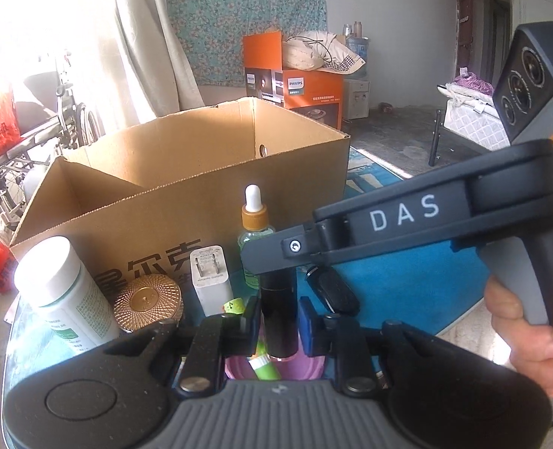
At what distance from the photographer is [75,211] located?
0.337m

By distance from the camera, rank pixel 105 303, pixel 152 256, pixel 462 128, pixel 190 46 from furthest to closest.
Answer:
pixel 190 46 → pixel 462 128 → pixel 152 256 → pixel 105 303

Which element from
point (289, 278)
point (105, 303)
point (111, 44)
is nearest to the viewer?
point (289, 278)

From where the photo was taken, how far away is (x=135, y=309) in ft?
0.588

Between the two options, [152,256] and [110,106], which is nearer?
[152,256]

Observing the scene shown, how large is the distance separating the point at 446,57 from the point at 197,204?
3.817 metres

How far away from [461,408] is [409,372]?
1.9 centimetres

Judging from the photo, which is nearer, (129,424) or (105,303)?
(129,424)

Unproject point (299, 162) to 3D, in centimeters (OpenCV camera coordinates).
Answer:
(2.0, -5.3, 23.6)

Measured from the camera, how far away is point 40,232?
21.3cm

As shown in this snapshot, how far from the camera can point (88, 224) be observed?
0.558 feet

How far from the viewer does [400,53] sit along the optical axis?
228.1cm

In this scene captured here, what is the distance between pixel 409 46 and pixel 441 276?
3065mm

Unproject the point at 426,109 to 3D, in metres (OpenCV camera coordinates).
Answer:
(1.740, -1.359, 2.730)

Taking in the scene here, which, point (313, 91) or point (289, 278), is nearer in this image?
point (289, 278)

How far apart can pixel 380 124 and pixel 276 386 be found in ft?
8.079

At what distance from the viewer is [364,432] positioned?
4.2cm

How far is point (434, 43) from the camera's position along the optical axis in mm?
2374

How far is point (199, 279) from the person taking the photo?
0.648ft

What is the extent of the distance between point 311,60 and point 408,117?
1601mm

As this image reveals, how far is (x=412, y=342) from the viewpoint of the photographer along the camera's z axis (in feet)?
0.255

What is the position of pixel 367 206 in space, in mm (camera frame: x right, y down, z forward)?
(25, -5, 75)

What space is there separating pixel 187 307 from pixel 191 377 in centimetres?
18.3
